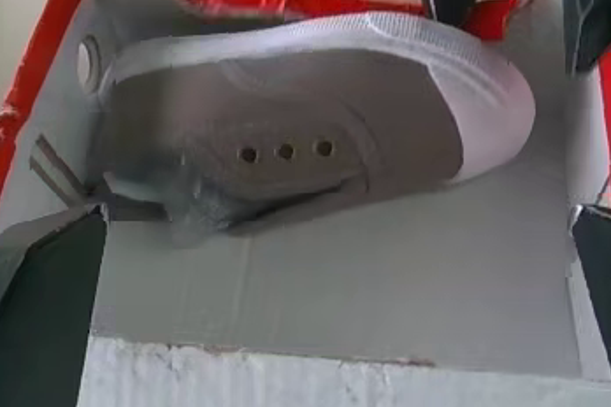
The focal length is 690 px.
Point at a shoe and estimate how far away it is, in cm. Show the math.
Location: (306, 118)
Edge pixels: (98, 146), (530, 93)
Span in the image = √((530 − 98)² + (146 − 93)²) = 435 px
True span ≈ 16.1 cm
Distance from the camera = focal length × true span / span in the image = 690 × 16.1 / 435 = 25.5 cm
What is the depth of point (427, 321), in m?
0.255
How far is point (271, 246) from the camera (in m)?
0.277
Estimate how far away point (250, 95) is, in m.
0.245
